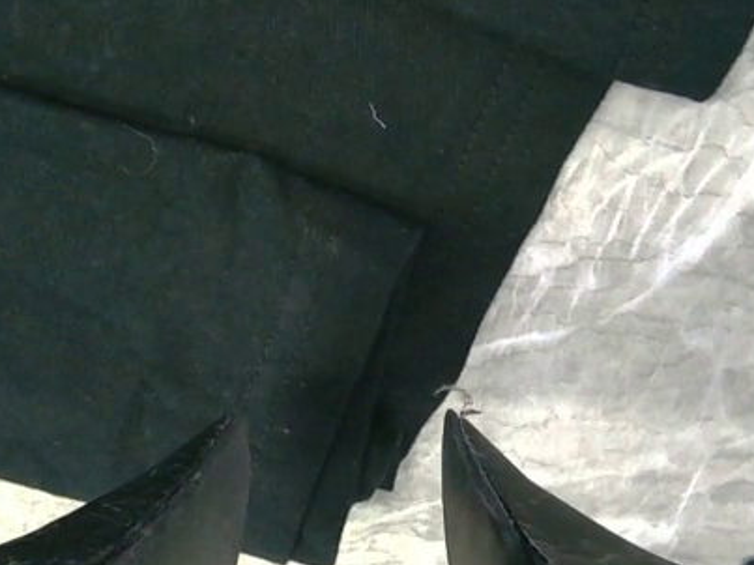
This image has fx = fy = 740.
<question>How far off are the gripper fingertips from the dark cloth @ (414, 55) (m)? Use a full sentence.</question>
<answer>The dark cloth @ (414, 55) lies roughly 0.075 m from the fingertips.</answer>
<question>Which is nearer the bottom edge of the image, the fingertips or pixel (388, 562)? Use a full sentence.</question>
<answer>Pixel (388, 562) is closer to the bottom edge than the fingertips.</answer>
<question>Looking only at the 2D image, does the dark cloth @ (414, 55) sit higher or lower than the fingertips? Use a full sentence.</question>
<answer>The dark cloth @ (414, 55) is higher in the 2D image.</answer>
